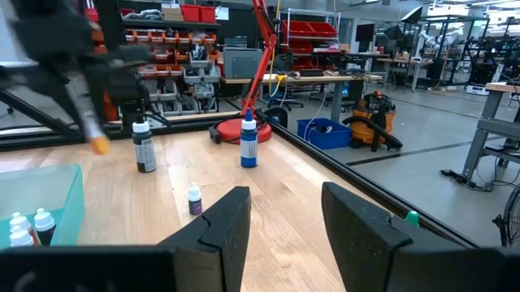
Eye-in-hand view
If I crop a thin strip at a time from the right side, which of the small bottle at [249, 132] or the green cap at [414, 214] stays in the picture longer?

The small bottle.

If I put my fingers on the right side of the green cap at [414, 214], from the camera's view, are they between the green cap at [414, 214] and the white cap at [44, 220]?

No.

Seen from the reverse side of a transparent slide of this photo, which side of the white cap at [44, 220] is the small bottle at [249, 132] on: left or right?

Left.

Could the gripper sweep through the whole left half of the photo and hit the round cap at [19, 221]?

Yes.

Hooking the round cap at [19, 221] and towing it rightward across the picture would take it which way, toward the centre or away from the centre?

Toward the centre.

If the camera moved only as far as the green cap at [414, 214] is away, would it still fall short of the white cap at [44, 220]?

Yes.

